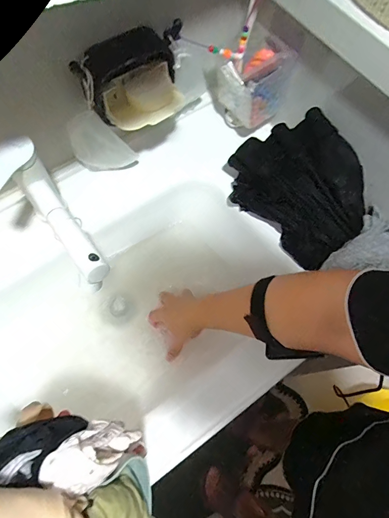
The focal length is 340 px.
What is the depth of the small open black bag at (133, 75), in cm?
46.5
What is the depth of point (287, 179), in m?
0.468
